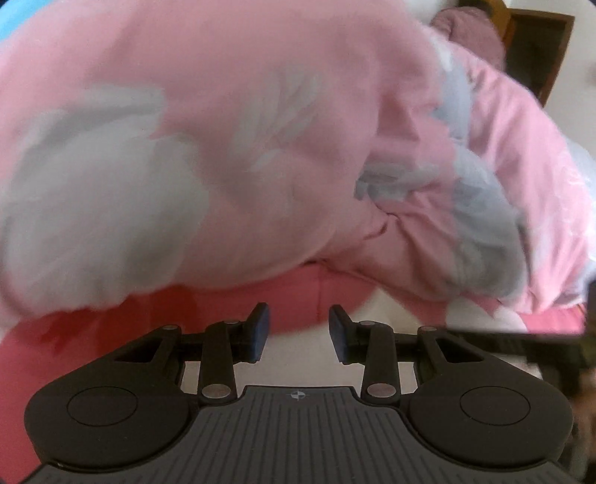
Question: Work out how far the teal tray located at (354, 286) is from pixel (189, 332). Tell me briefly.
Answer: I can't see the teal tray here.

Question: Any pink quilt in view?
Answer: yes

Question: Given 10 inches, is pixel (367, 174) nearer the camera than that?
Answer: yes

Question: Estimate the distance that separates pixel (233, 325) and pixel (345, 185). Use a full sentence.
Answer: Pixel (345, 185) lies at a distance from pixel (233, 325) of about 3.7 inches.

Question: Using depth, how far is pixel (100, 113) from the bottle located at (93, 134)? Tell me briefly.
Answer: I don't see any bottle in this image.

